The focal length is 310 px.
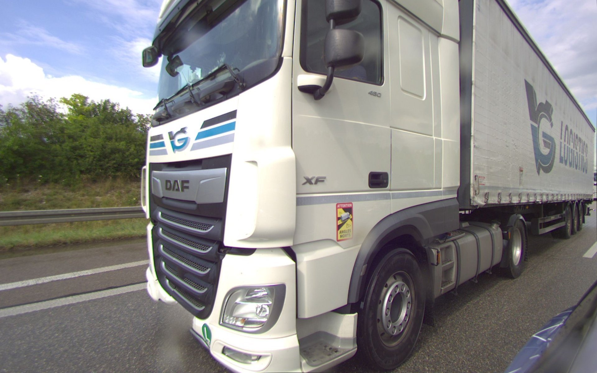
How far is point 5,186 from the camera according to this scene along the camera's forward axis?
38.9 feet

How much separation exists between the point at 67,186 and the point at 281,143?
14923 mm

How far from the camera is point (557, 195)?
22.0 ft

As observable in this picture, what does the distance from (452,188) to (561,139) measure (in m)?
6.26

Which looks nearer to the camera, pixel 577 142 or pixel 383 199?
pixel 383 199

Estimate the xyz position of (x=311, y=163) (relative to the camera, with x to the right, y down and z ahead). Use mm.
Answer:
(90, -97, 1656)

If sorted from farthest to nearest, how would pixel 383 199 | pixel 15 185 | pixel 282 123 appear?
pixel 15 185 > pixel 383 199 > pixel 282 123

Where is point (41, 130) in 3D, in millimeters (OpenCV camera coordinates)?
(-10998, -2195, 13408)

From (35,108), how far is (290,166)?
17.5 meters

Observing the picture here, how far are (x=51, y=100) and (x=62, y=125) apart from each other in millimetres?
1823

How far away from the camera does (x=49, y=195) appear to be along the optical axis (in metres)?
12.5

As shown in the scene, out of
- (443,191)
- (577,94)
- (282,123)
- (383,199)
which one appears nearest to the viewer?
(282,123)

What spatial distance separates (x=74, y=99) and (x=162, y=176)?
16.6 meters

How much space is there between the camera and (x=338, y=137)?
184 centimetres

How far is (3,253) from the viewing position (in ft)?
21.0

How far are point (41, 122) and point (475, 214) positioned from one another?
18342 millimetres

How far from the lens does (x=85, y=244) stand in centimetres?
734

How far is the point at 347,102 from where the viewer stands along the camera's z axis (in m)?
1.95

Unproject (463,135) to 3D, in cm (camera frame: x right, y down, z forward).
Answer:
(185, -51, 338)

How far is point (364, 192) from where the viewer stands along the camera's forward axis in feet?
7.43

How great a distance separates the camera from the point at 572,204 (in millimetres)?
8802

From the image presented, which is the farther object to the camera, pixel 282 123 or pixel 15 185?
pixel 15 185

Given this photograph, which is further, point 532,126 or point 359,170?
point 532,126
